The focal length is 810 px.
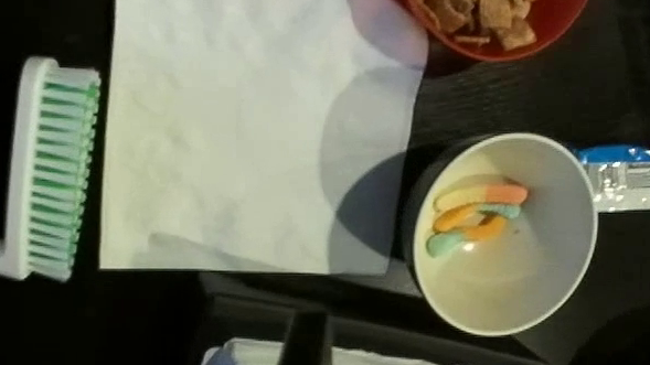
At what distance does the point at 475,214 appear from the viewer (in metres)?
0.48

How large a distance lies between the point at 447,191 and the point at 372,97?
0.07 meters

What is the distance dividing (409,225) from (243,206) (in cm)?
9.4

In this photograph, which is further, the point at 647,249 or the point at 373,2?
the point at 647,249

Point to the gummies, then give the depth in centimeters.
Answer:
(479,197), 47.5 centimeters

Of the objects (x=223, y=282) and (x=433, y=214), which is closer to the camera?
(x=223, y=282)

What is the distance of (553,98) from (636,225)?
0.367 ft

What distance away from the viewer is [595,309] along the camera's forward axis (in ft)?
1.76

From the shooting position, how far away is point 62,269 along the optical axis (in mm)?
403

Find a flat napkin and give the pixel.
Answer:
(253, 116)

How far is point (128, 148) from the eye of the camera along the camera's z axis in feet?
1.41

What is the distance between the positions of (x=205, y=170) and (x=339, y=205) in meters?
0.08

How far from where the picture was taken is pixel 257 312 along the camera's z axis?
0.43 m

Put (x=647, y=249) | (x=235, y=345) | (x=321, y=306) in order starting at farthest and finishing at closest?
(x=647, y=249), (x=321, y=306), (x=235, y=345)

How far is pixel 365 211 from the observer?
1.564 feet

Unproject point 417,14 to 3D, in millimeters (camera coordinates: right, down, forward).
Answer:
(48, -86, 421)

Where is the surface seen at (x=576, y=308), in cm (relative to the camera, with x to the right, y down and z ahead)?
(17.0, 8.5, 53.1)

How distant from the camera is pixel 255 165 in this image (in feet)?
1.49

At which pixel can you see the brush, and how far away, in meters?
[32,171], 0.386 meters

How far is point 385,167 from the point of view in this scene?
0.47 m
